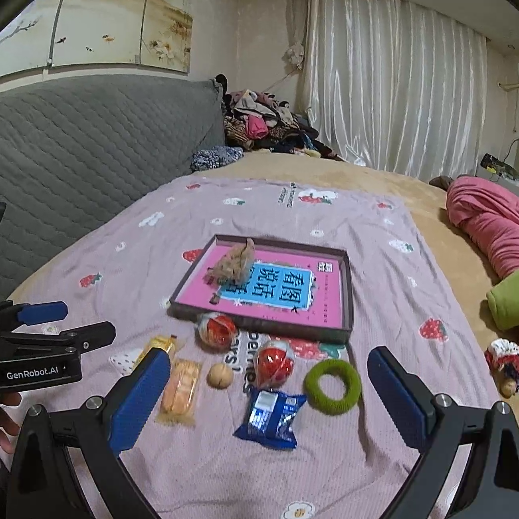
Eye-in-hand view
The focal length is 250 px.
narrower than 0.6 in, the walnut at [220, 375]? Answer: nope
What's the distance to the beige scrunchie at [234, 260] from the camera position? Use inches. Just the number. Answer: 18
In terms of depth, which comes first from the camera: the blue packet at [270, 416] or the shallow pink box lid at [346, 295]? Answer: blue packet
